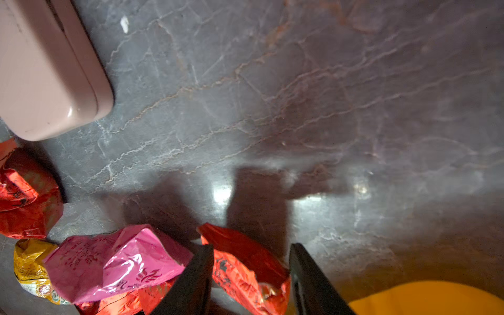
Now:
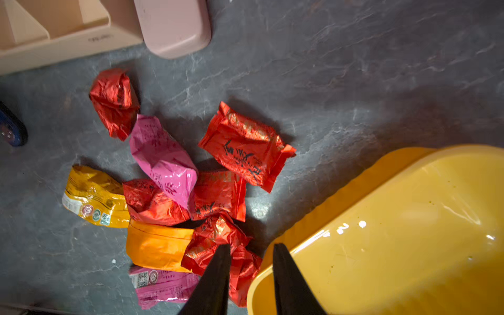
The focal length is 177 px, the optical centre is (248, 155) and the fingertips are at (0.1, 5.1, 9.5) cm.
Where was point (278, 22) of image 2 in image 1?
[212, 69]
